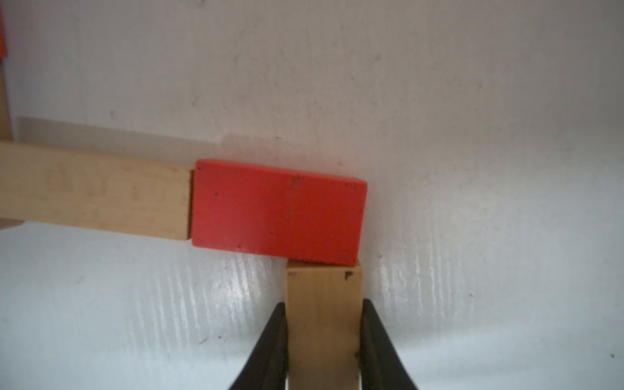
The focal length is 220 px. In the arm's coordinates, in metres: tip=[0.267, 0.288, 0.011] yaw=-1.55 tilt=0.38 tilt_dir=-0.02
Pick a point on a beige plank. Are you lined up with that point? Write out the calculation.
Beige plank: pixel (59, 186)
Going straight down, the gripper lands at: (316, 316)
Offset right in the picture ≈ -0.093 m
Offset up in the picture ≈ 0.053 m
Picture right, in the arm's axes = (cos(yaw), sin(yaw)) = (cos(-1.55), sin(-1.55)) = (0.021, -1.000)
Picture up, in the arm's axes = (-sin(yaw), cos(yaw)) = (1.000, 0.021)
Move = offset right × picture right + offset up × picture up = -0.093 × (0.021, -1.000) + 0.053 × (1.000, 0.021) = (0.051, 0.094) m
New position = tip + move = (0.267, 0.288) + (0.051, 0.094) = (0.318, 0.382) m
Length of the move = √(0.051² + 0.094²) = 0.107 m
Lined up (within 0.02 m)? 0.107 ≥ 0.02, so no
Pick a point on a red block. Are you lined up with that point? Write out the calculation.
Red block: pixel (263, 210)
Going straight down, the gripper lands at: (316, 316)
Offset right in the picture ≈ -0.020 m
Offset up in the picture ≈ 0.045 m
Picture right, in the arm's axes = (cos(yaw), sin(yaw)) = (cos(-1.55), sin(-1.55)) = (0.021, -1.000)
Picture up, in the arm's axes = (-sin(yaw), cos(yaw)) = (1.000, 0.021)
Move = offset right × picture right + offset up × picture up = -0.020 × (0.021, -1.000) + 0.045 × (1.000, 0.021) = (0.045, 0.021) m
New position = tip + move = (0.267, 0.288) + (0.045, 0.021) = (0.312, 0.309) m
Length of the move = √(0.045² + 0.021²) = 0.050 m
Lined up (within 0.02 m)? 0.050 ≥ 0.02, so no
